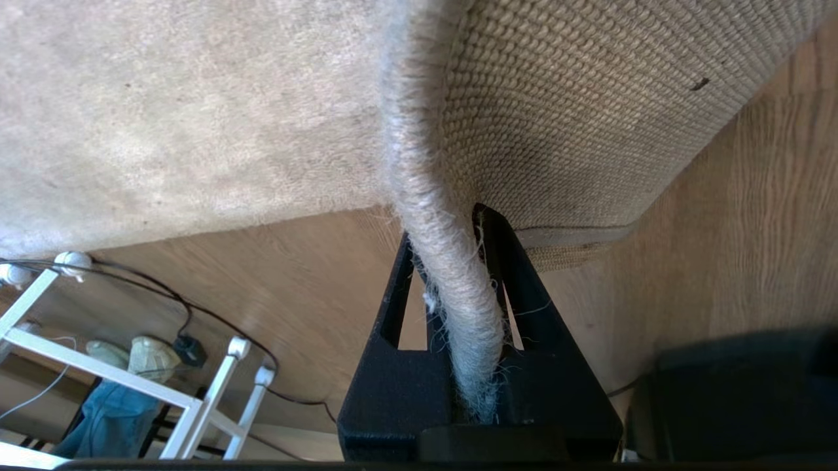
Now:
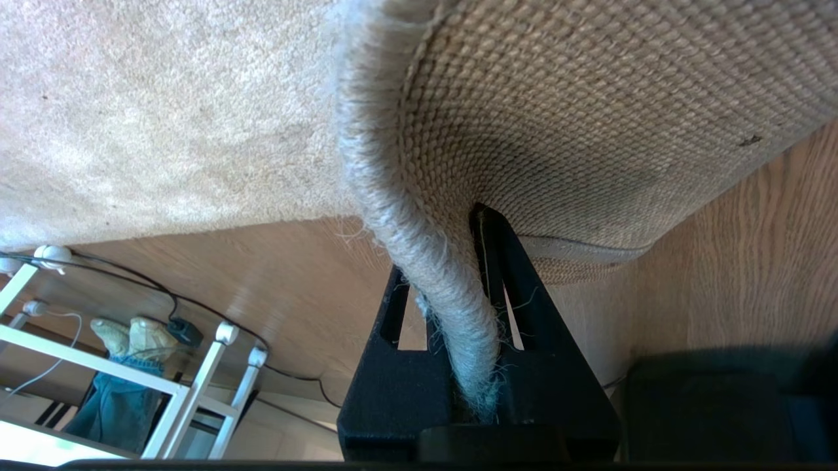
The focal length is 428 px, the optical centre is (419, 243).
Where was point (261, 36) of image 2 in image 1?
[363, 19]
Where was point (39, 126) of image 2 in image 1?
[110, 116]
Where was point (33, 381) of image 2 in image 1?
[13, 410]
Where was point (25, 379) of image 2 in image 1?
[5, 409]
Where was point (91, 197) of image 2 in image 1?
[137, 193]
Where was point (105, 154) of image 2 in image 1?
[168, 144]
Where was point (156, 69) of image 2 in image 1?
[250, 53]
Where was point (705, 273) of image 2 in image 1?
[731, 251]
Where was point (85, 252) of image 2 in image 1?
[106, 258]
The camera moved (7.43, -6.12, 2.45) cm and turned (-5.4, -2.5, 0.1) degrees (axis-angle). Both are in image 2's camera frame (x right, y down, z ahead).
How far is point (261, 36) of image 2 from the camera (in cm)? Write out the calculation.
In image 1: (363, 19)
Lens distortion: small
With the camera's turn undone = (363, 19) rotated by (5.4, 2.5, -0.1) degrees = (379, -34)
Parallax in x = 379 − 261 = 118 px
Pixels from centre = 379 − 419 = -40 px
Depth = (focal length × move right − pixels from centre × move ahead) ÷ parallax = (428 × 7.43 − (-40) × 2.45) ÷ 118 = (3180.04 − (-98)) ÷ 118 = 3278.04 ÷ 118 = 27.8 cm
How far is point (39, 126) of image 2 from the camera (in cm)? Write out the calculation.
In image 1: (110, 116)
Lens distortion: small
With the camera's turn undone = (110, 116) rotated by (5.4, 2.5, -0.1) degrees = (128, 76)
Parallax in x = 128 − 39 = 89 px
Pixels from centre = 128 − 419 = -291 px
Depth = (focal length × move right − pixels from centre × move ahead) ÷ parallax = (428 × 7.43 − (-291) × 2.45) ÷ 89 = (3180.04 − (-712.95)) ÷ 89 = 3892.99 ÷ 89 = 43.7 cm
